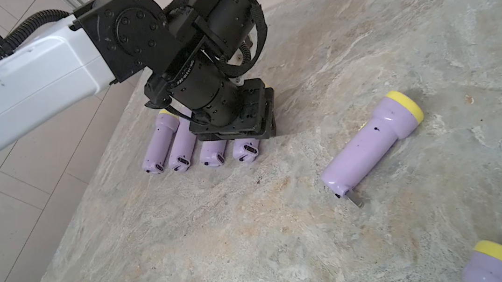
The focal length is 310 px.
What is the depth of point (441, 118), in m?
0.340
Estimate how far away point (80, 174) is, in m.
0.834
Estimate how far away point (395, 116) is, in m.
0.331
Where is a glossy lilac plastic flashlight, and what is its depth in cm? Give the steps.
Pixel: (399, 115)
Edge pixels: (336, 195), (408, 97)
Size in pixels = √((408 − 336)² + (195 − 97)²) = 122 px
Actual size ≈ 12.2 cm
Distance = focal length × actual size / size in pixels = 310 × 12.2 / 122 = 31.0 cm
